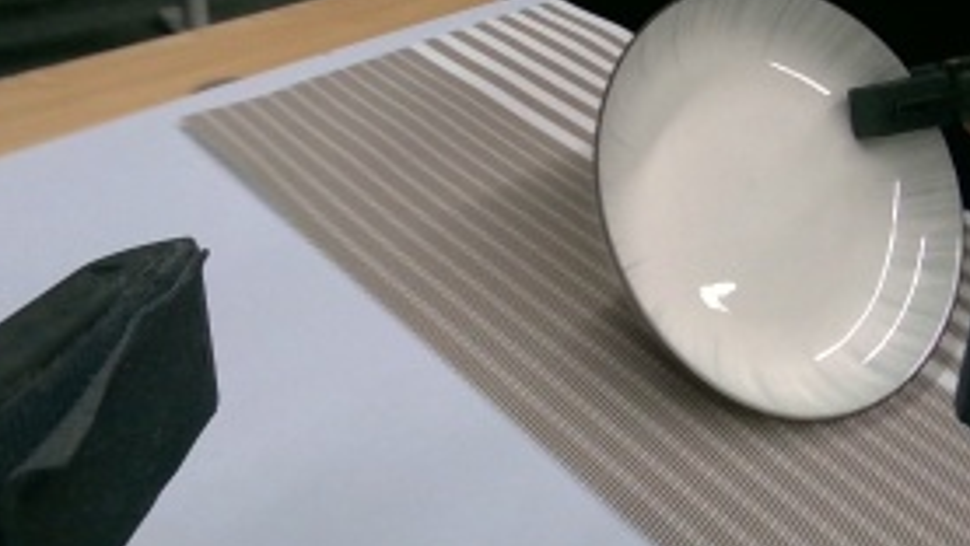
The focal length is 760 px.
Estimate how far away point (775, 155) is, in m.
0.337
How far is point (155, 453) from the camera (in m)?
0.076
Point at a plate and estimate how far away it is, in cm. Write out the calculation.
Pixel: (782, 222)
Opposite edges: (679, 0), (878, 398)
Size in pixels = sqrt((878 - 679)**2 + (398 - 0)**2) = 445 px
Actual size ~ 17.9 cm
Distance from the camera = focal length * actual size / size in pixels = 760 * 17.9 / 445 = 30.6 cm
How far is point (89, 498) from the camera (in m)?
0.066
